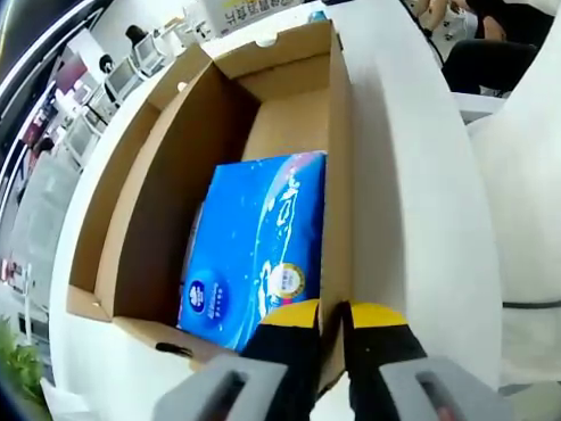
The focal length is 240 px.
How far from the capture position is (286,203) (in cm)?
15.6

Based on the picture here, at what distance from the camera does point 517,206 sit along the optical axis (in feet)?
0.396

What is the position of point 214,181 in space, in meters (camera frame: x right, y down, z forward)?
(-0.056, -0.024, 0.197)

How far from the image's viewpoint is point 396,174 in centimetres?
19.2

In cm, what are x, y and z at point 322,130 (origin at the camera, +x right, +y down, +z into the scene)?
(4.4, -8.6, 24.6)

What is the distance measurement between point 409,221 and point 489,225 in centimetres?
7.1

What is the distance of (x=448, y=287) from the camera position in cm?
13.6

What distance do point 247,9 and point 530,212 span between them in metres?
0.344

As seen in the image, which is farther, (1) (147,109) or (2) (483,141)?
(1) (147,109)

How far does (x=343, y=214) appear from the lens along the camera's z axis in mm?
148

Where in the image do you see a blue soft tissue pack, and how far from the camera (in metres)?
(260,245), 0.149 metres

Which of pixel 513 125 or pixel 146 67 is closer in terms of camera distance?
pixel 513 125

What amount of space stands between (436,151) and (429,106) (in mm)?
66

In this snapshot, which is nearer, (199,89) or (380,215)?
(380,215)

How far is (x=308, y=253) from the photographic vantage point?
0.457 ft

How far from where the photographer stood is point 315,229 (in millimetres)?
146

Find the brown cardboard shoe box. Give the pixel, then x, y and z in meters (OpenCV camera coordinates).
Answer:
(288, 114), at (0.007, -0.118, 0.282)

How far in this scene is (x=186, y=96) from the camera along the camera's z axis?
0.766ft

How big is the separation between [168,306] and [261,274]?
4.79 inches
